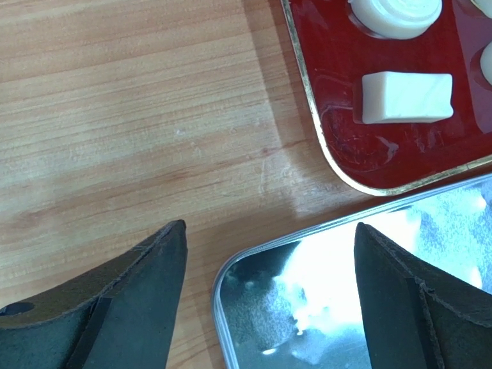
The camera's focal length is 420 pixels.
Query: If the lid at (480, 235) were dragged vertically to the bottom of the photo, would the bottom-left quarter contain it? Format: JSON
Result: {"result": "no"}
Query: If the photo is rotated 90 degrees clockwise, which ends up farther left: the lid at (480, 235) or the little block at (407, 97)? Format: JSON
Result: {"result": "the lid"}
